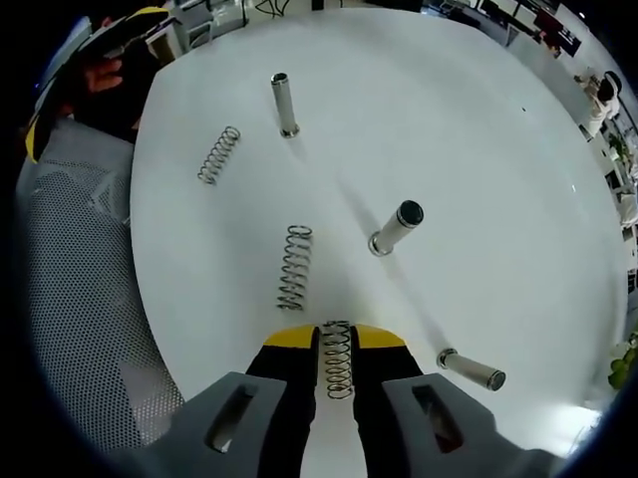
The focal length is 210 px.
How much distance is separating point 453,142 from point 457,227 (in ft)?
0.292

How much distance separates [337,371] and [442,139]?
210 mm

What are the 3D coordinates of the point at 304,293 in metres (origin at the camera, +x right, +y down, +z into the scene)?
(-0.015, 0.037, 0.129)

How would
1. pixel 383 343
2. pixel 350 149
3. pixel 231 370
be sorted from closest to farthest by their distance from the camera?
pixel 383 343 < pixel 231 370 < pixel 350 149

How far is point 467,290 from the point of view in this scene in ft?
0.417

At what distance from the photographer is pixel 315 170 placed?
15.4 cm

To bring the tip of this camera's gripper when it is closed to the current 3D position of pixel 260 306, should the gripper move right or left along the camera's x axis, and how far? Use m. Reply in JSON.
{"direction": "left", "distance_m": 0.048}

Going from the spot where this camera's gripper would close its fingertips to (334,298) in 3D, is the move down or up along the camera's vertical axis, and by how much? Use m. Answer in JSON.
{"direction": "up", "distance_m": 0.022}

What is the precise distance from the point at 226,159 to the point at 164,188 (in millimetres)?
71

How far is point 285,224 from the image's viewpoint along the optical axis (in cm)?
14.2

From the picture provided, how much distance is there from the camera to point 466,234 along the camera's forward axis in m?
0.139

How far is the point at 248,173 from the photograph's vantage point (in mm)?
154

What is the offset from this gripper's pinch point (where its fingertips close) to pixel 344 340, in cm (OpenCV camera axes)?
(0.6, 0.4, -0.5)

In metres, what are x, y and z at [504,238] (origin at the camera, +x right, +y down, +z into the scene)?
(0.155, 0.003, 0.138)

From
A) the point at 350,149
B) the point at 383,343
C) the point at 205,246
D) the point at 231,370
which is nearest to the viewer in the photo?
the point at 383,343

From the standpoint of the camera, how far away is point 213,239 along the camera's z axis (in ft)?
0.458

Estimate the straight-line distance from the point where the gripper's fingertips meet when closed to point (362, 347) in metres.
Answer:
0.041

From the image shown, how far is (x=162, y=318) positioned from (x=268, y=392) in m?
0.137

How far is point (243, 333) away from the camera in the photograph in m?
0.122

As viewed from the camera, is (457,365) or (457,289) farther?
(457,289)

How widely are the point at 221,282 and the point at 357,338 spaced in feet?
0.316

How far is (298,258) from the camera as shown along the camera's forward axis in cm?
13.6

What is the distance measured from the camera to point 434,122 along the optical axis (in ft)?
0.562

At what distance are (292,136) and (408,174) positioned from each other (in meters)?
0.100

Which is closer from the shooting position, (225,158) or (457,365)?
(457,365)

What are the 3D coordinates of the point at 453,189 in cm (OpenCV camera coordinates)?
(10.2, -3.7, 15.0)

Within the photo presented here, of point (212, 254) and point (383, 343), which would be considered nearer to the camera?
point (383, 343)
